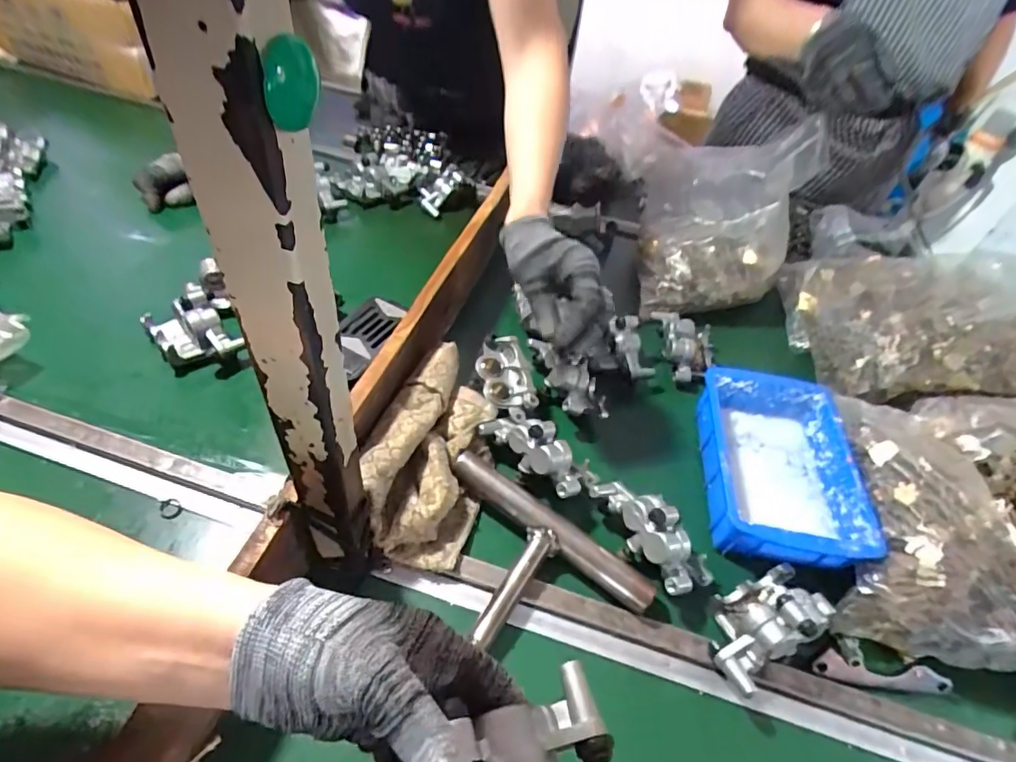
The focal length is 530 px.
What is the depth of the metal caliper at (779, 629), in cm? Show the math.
Edge pixels: (725, 677), (821, 594)
Actual size ≈ 10.5 cm
Apparent size = √((821 - 725)² + (677 - 594)²) = 127 px
Depth = focal length × actual size / apparent size = 530 × 10.5 / 127 = 43.8 cm
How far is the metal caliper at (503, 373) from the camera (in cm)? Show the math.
Edge pixels: (490, 335), (522, 421)
Actual size ≈ 9.9 cm
Apparent size = √((522 - 490)² + (421 - 335)²) = 92 px
Depth = focal length × actual size / apparent size = 530 × 9.9 / 92 = 57.0 cm
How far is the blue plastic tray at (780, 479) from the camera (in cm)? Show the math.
Edge pixels: (791, 377), (791, 563)
Actual size ≈ 19.0 cm
Apparent size = 563 - 377 = 186 px
Depth = focal length × actual size / apparent size = 530 × 19.0 / 186 = 54.1 cm
